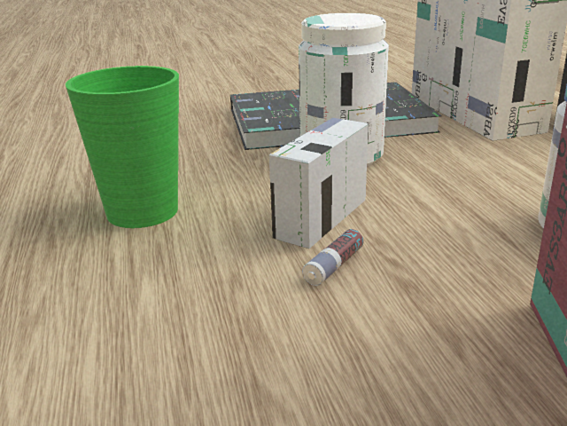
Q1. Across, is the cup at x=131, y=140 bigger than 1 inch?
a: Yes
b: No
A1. a

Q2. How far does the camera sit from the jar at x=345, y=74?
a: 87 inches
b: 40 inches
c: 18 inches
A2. c

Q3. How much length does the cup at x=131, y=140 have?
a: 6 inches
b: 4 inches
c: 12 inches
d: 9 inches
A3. b

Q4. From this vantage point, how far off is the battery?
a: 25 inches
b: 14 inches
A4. b

